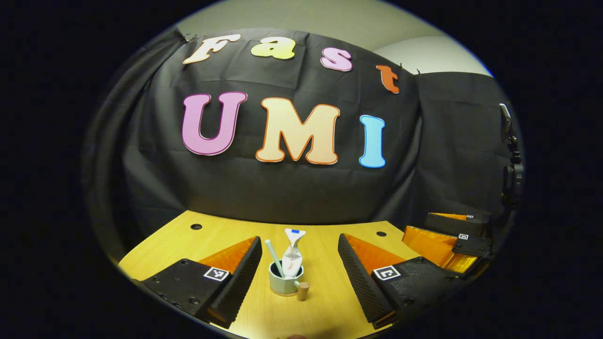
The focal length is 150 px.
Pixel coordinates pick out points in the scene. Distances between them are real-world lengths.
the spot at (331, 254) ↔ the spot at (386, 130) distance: 28.5 inches
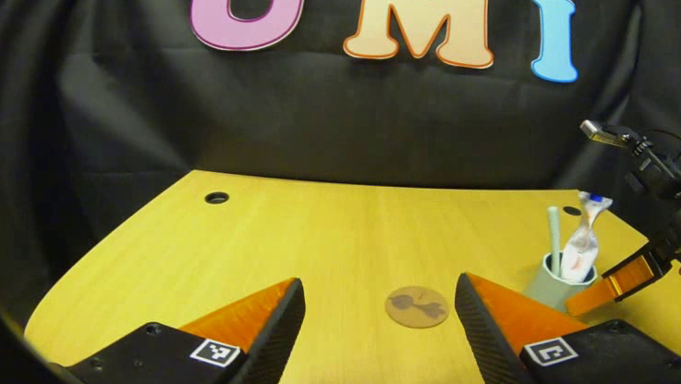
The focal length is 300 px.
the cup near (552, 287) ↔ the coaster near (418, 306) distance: 6.7 inches
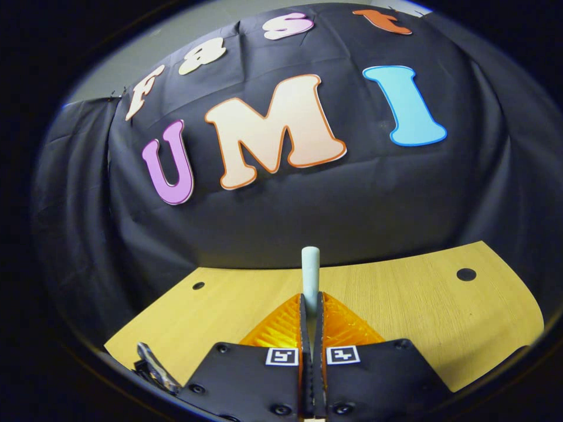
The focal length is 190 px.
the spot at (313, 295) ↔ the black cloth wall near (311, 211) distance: 13.8 inches
